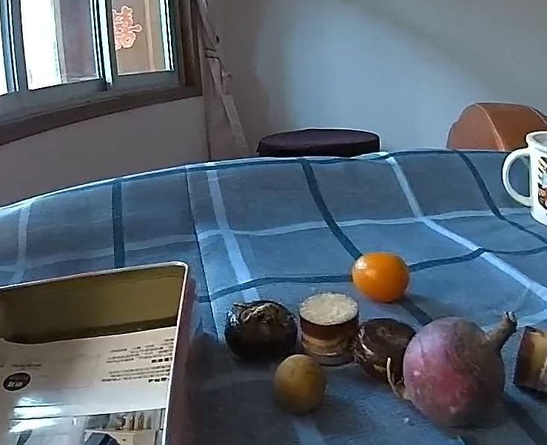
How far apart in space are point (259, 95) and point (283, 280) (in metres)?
2.52

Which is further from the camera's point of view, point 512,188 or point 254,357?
point 512,188

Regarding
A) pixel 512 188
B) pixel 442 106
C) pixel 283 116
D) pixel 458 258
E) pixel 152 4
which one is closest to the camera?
pixel 458 258

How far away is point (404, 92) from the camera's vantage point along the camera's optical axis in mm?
2475

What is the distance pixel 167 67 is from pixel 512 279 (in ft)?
7.61

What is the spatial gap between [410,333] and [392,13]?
2.52m

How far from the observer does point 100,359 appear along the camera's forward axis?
258mm

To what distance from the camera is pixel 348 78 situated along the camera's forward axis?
254.4 centimetres

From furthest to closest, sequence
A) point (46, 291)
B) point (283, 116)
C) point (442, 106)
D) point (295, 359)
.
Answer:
point (283, 116)
point (442, 106)
point (46, 291)
point (295, 359)

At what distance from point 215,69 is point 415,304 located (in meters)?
2.38

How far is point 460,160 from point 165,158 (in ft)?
5.94

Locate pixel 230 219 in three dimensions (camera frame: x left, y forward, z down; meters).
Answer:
(0.042, 0.450, -0.003)

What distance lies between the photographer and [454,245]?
1.305 ft

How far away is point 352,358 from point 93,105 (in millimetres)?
1665

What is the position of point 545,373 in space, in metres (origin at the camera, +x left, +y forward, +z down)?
(-0.139, 0.192, 0.070)

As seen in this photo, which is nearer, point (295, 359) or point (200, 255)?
point (295, 359)

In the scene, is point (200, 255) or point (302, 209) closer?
point (200, 255)

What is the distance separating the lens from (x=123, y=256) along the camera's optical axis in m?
0.41

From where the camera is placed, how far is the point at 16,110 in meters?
1.34

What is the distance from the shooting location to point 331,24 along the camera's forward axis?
2.46m

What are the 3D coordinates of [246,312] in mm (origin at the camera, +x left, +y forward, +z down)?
(16, 259, 52)

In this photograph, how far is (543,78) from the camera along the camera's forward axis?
85.04 inches

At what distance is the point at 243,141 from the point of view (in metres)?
2.60
